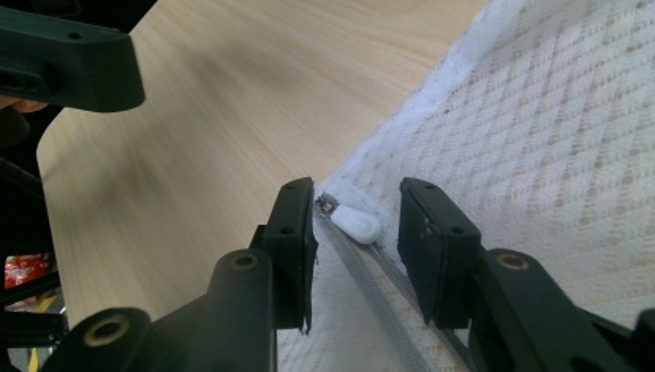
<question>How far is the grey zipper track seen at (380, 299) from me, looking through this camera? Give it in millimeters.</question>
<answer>120mm</answer>
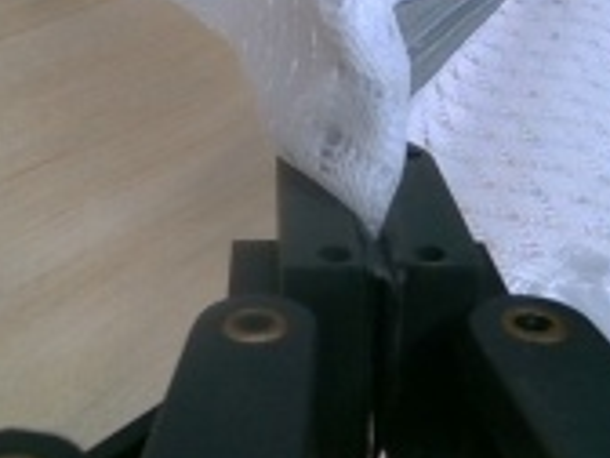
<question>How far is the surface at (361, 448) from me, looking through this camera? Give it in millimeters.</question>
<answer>83mm</answer>
